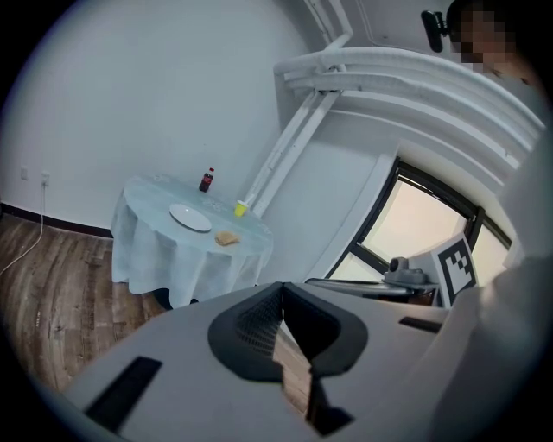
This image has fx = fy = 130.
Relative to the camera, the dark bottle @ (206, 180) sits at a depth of 0.747 m.
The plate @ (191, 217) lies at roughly 0.424 m from the camera.
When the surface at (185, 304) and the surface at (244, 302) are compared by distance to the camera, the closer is the surface at (244, 302).
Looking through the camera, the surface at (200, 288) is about 0.393 m away.
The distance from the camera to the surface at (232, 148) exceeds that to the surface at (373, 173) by 0.296 m.
